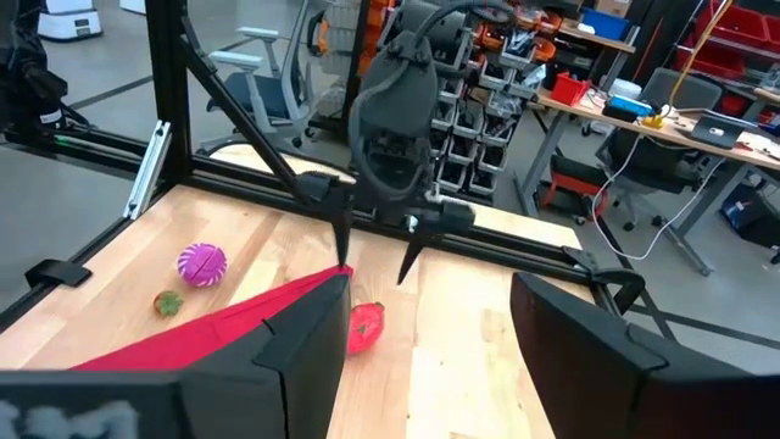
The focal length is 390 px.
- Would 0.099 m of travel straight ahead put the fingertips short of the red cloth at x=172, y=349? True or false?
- True
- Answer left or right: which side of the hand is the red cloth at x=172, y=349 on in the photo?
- Left
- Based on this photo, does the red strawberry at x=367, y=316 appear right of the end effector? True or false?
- False
